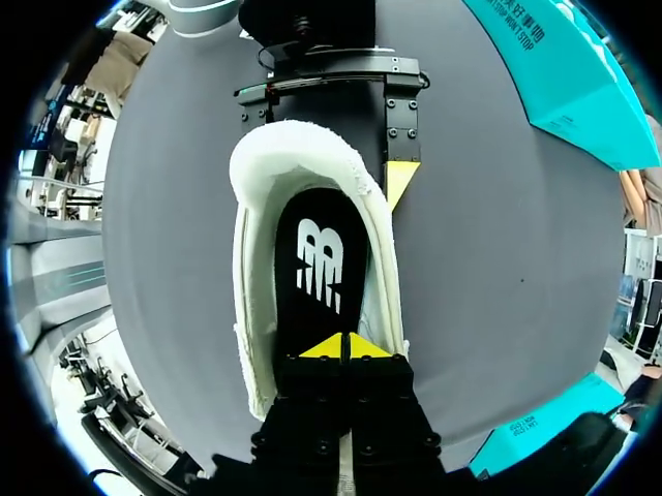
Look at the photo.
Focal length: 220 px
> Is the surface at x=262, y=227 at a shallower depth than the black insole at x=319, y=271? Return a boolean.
true
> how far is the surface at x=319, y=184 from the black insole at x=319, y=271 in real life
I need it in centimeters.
5.3 centimeters
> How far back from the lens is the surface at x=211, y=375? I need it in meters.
Close to 0.197 meters.
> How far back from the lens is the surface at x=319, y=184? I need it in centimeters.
It's 11.8 centimeters away.
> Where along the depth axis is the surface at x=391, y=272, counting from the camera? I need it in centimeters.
The surface at x=391, y=272 sits about 8.8 centimeters away.
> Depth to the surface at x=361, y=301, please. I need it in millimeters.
I'd say 138 millimeters.
